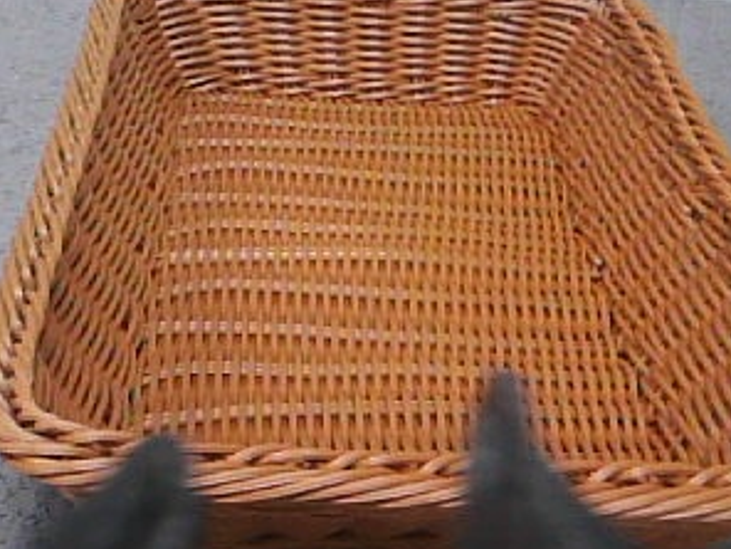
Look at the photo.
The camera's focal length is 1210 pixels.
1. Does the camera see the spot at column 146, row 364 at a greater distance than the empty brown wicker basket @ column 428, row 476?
Yes
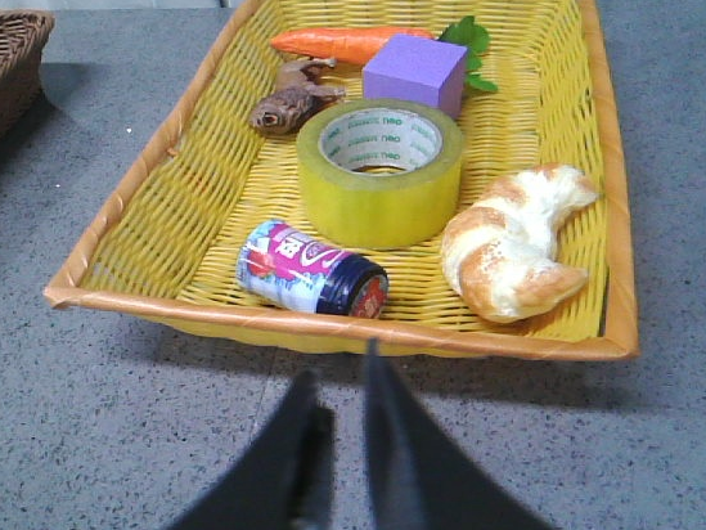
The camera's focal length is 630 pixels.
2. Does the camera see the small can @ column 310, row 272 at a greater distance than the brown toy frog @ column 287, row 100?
No
